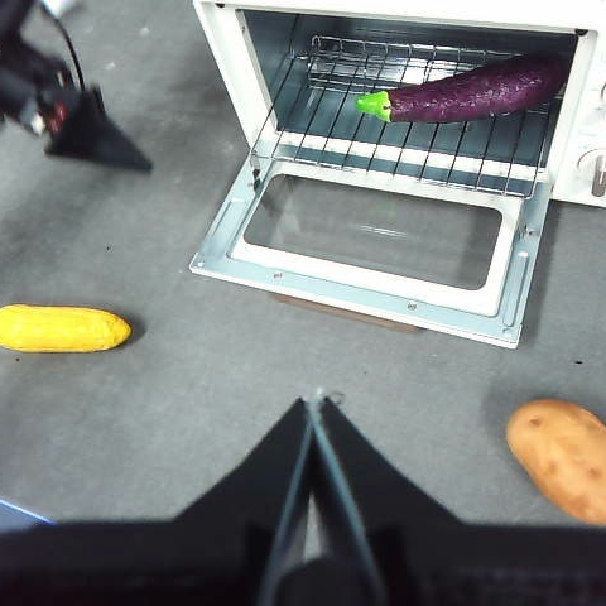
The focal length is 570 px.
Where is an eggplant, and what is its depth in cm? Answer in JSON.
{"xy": [471, 89], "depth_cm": 46.5}
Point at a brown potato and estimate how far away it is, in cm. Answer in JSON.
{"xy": [572, 461], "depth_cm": 37.9}
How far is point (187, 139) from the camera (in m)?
0.656
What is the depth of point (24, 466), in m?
0.502
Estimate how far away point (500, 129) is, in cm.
50.1
